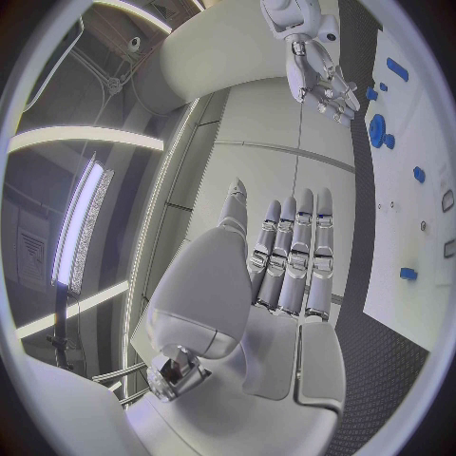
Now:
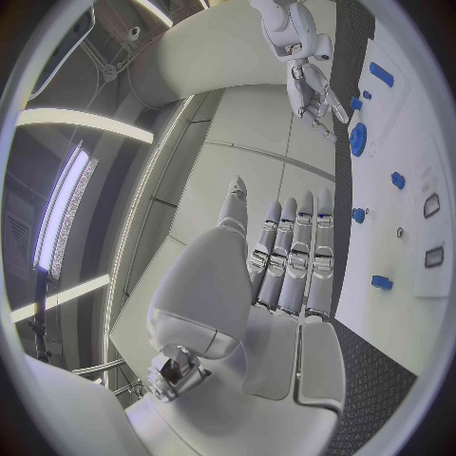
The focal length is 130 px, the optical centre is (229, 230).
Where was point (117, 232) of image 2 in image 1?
[134, 239]
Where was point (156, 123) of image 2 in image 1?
[165, 129]
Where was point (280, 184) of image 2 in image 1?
[295, 178]
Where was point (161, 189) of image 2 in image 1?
[175, 194]
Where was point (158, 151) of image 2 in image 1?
[169, 157]
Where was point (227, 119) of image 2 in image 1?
[236, 117]
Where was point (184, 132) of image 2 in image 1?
[194, 135]
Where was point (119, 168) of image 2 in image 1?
[131, 178]
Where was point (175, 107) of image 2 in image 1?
[182, 112]
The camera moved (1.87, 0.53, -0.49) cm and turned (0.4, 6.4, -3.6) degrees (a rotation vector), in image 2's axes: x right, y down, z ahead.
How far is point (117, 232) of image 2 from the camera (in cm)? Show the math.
Same point in image 1: (134, 239)
Lens distortion: too large to triangulate
Estimated depth ≈ 154.7 cm
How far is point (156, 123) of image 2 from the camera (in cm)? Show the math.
Same point in image 1: (165, 129)
Lens distortion: too large to triangulate
Estimated depth ≈ 172.9 cm
